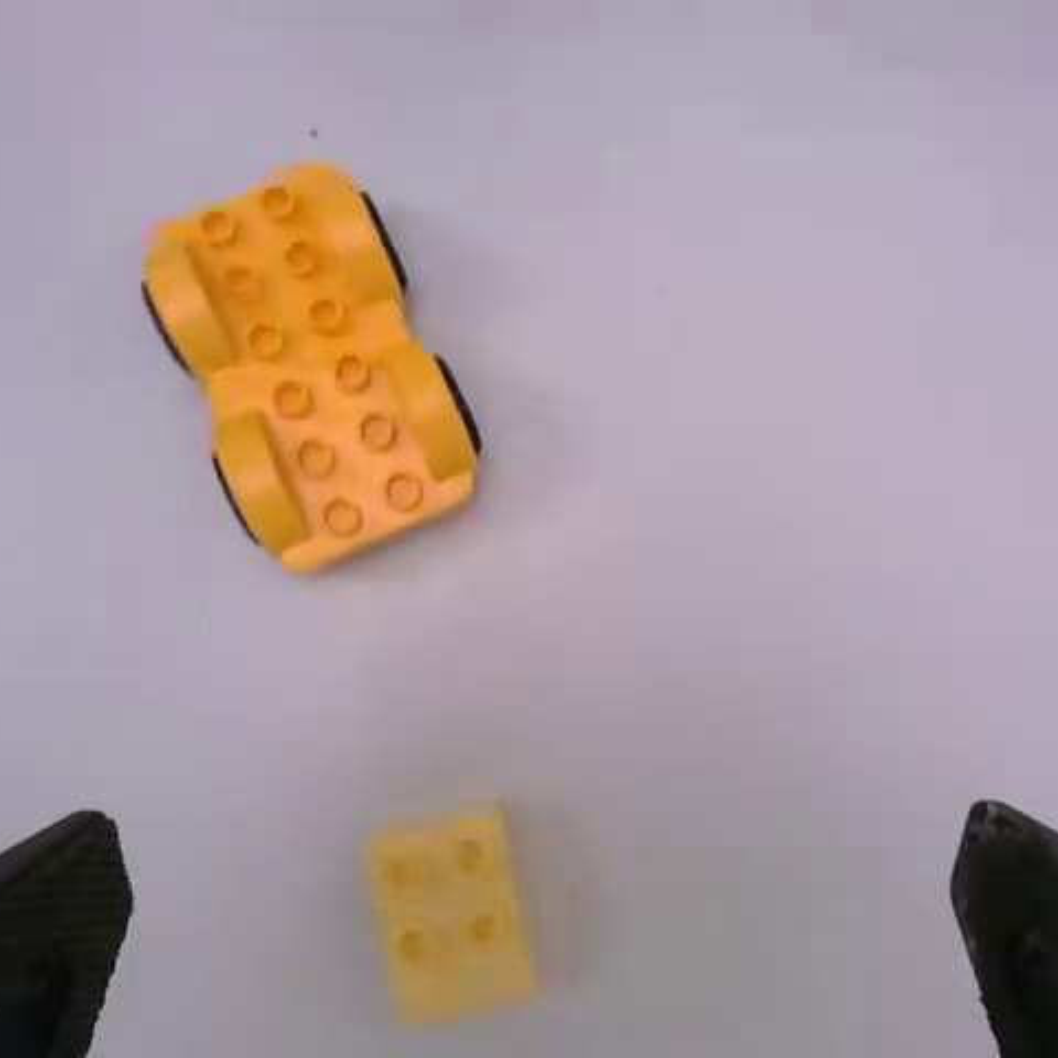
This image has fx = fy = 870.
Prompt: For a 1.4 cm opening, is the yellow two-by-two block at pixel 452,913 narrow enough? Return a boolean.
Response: false

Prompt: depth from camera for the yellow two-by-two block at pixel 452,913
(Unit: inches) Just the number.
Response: 7.7

